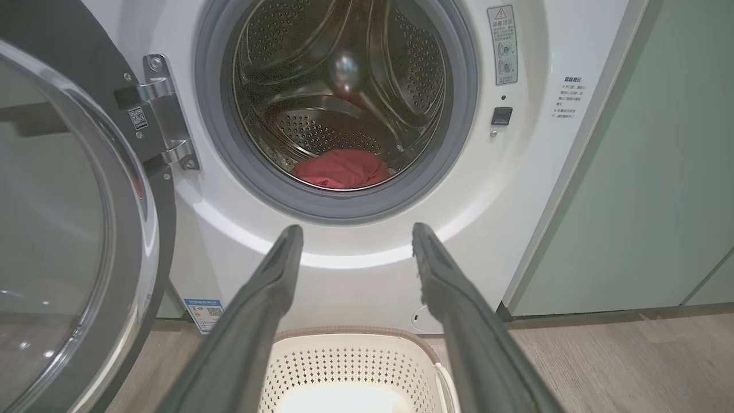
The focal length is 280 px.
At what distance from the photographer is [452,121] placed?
351 millimetres

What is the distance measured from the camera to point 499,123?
1.143 ft

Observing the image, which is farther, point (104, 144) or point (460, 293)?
point (104, 144)

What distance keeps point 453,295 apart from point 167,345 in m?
0.772

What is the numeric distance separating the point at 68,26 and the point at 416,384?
62.2 cm

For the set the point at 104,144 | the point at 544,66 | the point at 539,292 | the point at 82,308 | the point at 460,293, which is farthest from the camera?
the point at 539,292

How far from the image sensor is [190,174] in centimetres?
38.5

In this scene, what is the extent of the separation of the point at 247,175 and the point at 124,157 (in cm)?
18.7

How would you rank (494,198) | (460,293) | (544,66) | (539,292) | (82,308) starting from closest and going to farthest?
(460,293) < (82,308) < (544,66) < (494,198) < (539,292)

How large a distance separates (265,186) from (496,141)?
0.320 meters

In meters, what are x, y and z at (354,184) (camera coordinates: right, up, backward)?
(-0.019, 0.027, -0.561)

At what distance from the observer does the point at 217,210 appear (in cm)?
41.8

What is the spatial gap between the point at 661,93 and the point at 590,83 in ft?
0.354

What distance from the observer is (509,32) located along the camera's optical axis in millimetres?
294

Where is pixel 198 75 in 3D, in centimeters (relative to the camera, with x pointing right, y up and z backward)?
(-18.7, 13.9, -31.4)

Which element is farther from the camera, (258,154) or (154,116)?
(258,154)

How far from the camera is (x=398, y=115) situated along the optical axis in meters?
0.710

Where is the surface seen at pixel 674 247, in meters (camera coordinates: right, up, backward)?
(0.559, -0.089, -0.476)

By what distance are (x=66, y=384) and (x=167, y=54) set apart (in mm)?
314

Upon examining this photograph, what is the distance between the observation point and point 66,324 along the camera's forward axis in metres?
0.228

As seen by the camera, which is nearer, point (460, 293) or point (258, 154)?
point (460, 293)

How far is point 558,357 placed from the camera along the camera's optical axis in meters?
0.579

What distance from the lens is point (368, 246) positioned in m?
0.469
